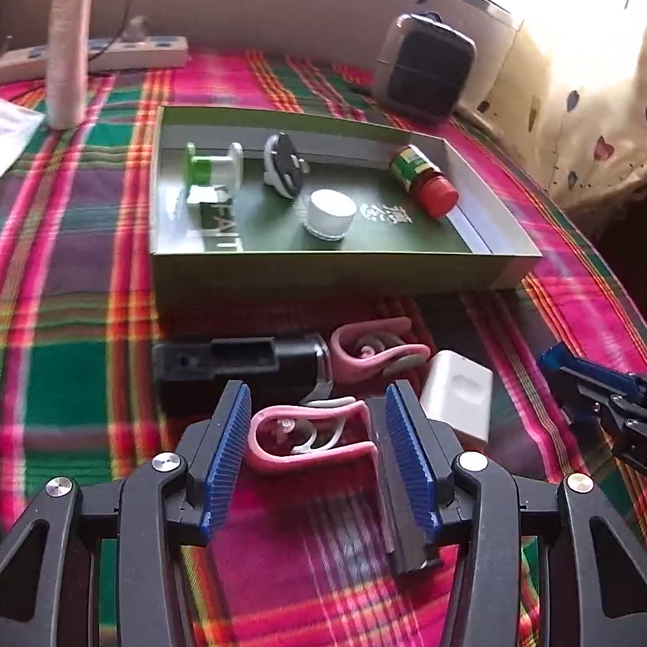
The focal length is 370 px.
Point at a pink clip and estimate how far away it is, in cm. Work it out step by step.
Position in the image: (382, 353)
Edges: (373, 320), (384, 375)
Size in pixels = sqrt((384 - 373)**2 + (375 - 320)**2) = 56 px
True size ~ 2.5 cm
Depth = focal length * true size / size in pixels = 370 * 2.5 / 56 = 16.5 cm
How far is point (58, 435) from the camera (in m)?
0.109
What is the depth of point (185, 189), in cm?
21.3
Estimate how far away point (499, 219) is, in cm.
25.8
